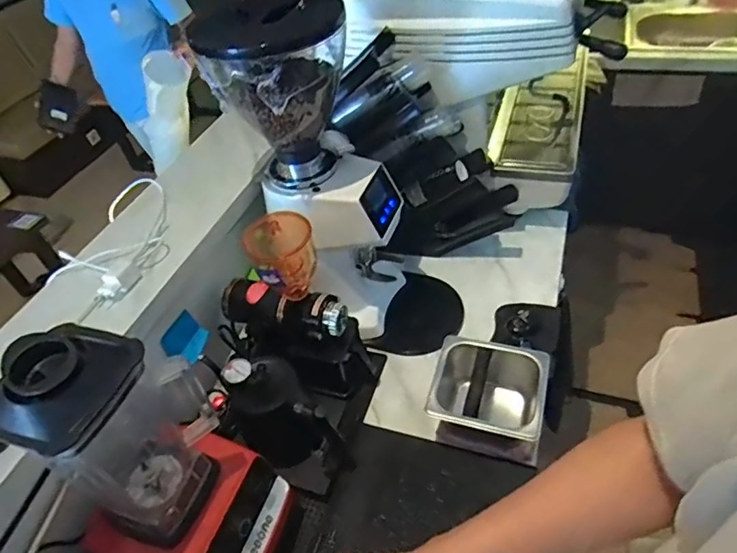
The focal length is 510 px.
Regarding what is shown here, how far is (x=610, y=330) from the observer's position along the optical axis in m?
1.743

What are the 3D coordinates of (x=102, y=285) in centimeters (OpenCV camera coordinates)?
(-39.6, 1.4, 76.3)

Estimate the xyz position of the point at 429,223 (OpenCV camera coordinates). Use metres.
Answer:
(0.135, -0.117, 1.139)

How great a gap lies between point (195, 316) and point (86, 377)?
1.197 feet

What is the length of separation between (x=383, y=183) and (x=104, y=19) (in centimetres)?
141.9

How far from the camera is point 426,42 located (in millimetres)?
944

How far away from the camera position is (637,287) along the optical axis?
1790mm

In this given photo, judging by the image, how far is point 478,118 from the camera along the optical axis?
1043 mm

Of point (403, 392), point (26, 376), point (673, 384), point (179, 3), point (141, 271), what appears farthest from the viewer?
point (179, 3)

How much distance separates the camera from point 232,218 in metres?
0.908

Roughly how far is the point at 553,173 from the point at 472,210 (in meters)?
0.180

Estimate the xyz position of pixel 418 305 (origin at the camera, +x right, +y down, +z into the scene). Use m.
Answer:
(0.107, 0.062, 1.093)

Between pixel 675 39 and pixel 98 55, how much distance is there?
2096 mm

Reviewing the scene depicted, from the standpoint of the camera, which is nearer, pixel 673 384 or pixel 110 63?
pixel 673 384

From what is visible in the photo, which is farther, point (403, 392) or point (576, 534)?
point (403, 392)

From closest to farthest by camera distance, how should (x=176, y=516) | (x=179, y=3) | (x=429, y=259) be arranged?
(x=176, y=516), (x=429, y=259), (x=179, y=3)

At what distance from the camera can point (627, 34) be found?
71.82 inches

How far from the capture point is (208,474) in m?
0.683

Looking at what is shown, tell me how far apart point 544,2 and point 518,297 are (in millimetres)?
540

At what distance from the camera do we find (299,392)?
790 mm

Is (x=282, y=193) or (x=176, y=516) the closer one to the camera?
(x=176, y=516)

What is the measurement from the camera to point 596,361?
1713 mm

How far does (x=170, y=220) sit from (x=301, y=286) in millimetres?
283
